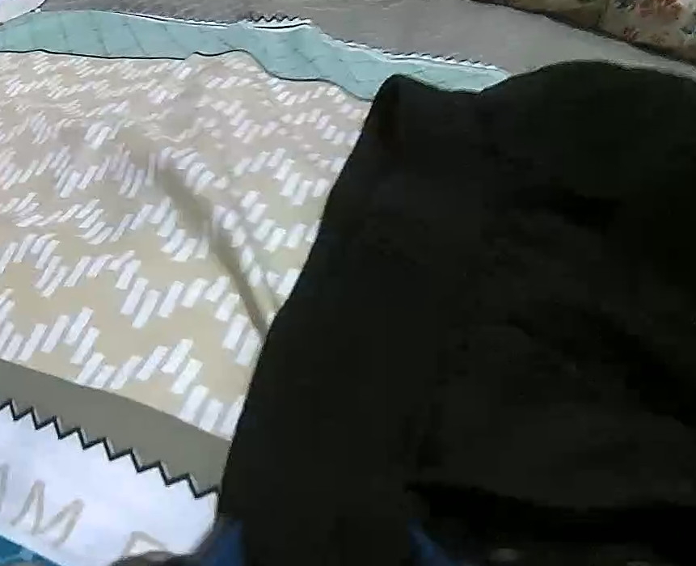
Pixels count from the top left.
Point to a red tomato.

Red tomato not visible.

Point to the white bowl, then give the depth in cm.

White bowl not visible.

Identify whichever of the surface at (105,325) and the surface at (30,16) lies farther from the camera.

The surface at (30,16).

